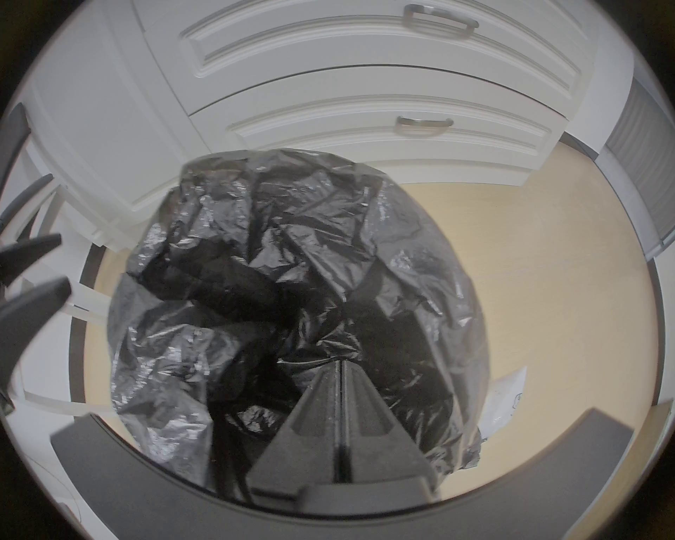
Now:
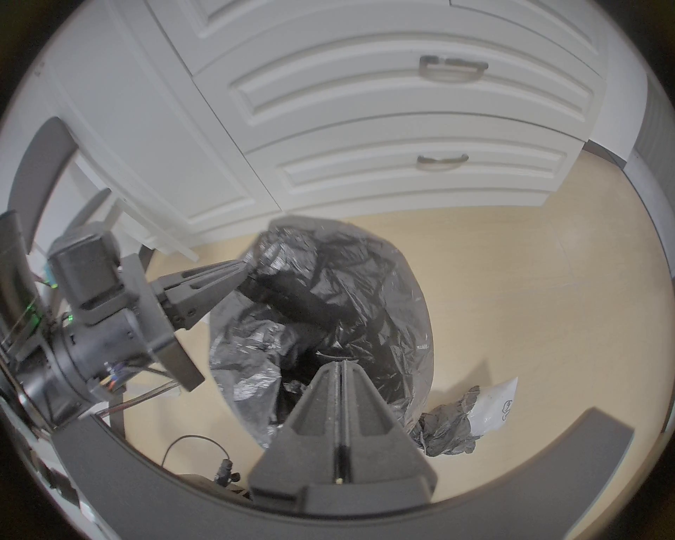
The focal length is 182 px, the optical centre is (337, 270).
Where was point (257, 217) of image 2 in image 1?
hidden
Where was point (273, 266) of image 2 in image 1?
[192, 234]
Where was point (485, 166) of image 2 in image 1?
[469, 135]
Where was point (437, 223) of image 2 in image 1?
[416, 199]
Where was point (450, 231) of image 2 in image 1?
[431, 207]
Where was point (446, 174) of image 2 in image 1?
[427, 142]
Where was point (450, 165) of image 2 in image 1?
[432, 131]
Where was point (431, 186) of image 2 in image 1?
[410, 155]
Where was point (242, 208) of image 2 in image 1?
hidden
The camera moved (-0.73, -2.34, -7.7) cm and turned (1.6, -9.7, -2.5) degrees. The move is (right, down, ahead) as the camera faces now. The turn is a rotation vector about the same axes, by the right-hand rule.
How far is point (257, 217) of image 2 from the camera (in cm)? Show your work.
Match in image 1: hidden, so can't triangulate
Estimated depth: about 50.5 cm
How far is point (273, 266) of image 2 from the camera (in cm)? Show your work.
Match in image 1: (192, 234)
Lens distortion: too large to triangulate
Estimated depth: about 20.1 cm
